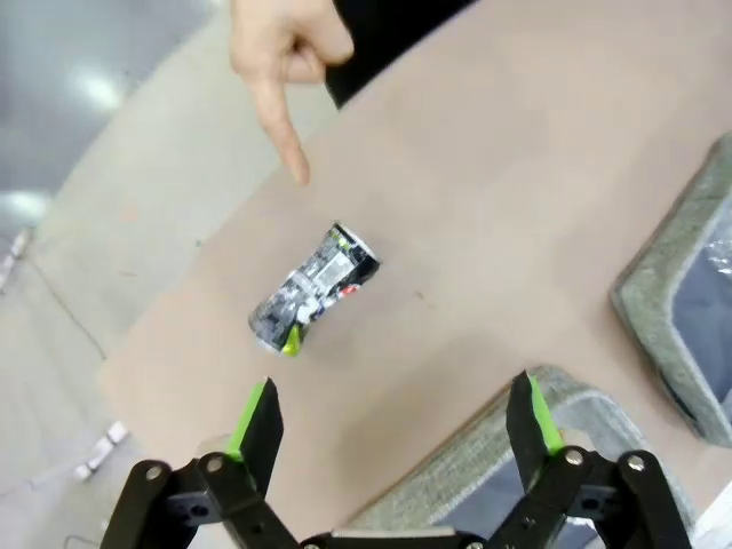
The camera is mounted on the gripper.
distance camera to the surface at column 606, row 224:
33.2 cm
Distance (the surface at column 675, row 197, the surface at column 606, row 224):
9.1 cm
depth of the surface at column 58, row 502:
133.9 cm
